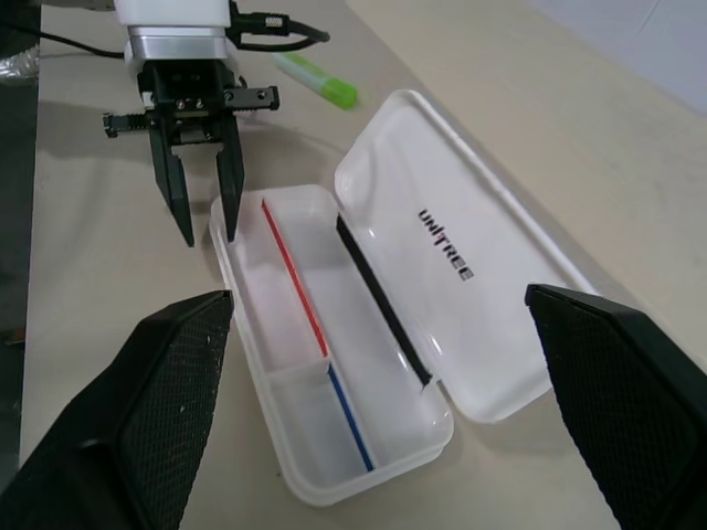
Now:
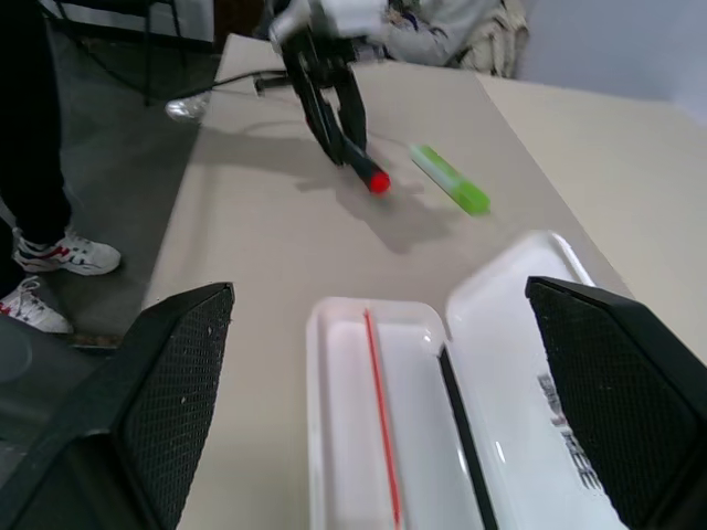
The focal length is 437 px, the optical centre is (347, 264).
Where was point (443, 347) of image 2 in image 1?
[338, 217]
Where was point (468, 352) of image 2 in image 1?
[359, 213]
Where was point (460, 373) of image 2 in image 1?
[356, 234]
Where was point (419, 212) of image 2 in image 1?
[294, 113]
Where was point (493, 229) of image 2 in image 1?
[365, 118]
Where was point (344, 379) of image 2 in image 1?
[255, 261]
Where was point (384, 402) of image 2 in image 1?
[296, 272]
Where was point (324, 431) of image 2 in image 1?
[247, 305]
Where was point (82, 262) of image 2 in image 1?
out of view
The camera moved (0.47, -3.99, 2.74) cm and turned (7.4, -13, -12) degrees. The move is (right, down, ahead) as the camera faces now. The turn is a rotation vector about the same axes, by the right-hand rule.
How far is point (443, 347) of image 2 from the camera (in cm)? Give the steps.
In image 1: (338, 217)
Lens distortion: small
With the camera's turn undone = (338, 217) rotated by (-7.4, 13, 12) degrees = (442, 283)
Disparity in y = 283 - 347 = -64 px
Pixels from centre = 283 - 264 = 19 px
Depth = (focal length * move down - pixels from centre * move ahead) / disparity = (437 * (-3.99) - 19 * 2.74) / (-64) = (-1743.63 - 52.06) / (-64) = -1795.69 / (-64) = 28.1 cm
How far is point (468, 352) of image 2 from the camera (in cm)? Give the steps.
In image 1: (359, 213)
Lens distortion: small
With the camera's turn undone = (359, 213) rotated by (-7.4, 13, 12) degrees = (464, 283)
Disparity in y = 283 - 352 = -69 px
Pixels from centre = 283 - 264 = 19 px
Depth = (focal length * move down - pixels from centre * move ahead) / disparity = (437 * (-3.99) - 19 * 2.74) / (-69) = (-1743.63 - 52.06) / (-69) = -1795.69 / (-69) = 26.0 cm
